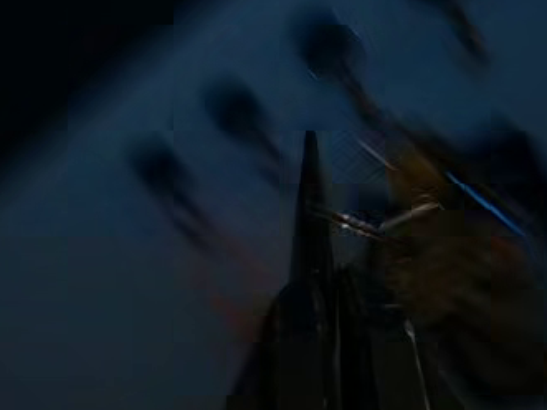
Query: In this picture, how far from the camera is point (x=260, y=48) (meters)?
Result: Around 0.251 m.
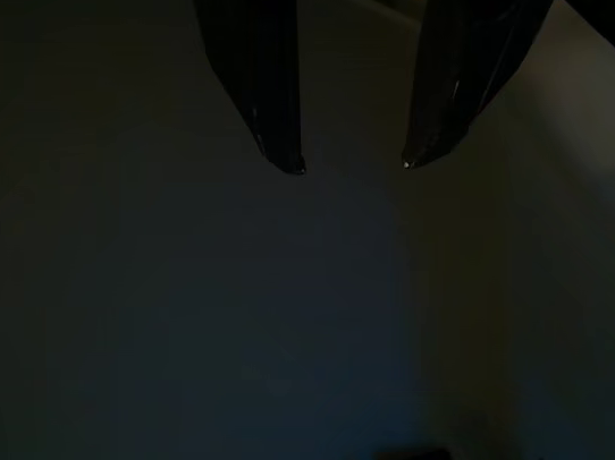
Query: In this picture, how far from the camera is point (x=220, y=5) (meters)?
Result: Around 0.070 m.
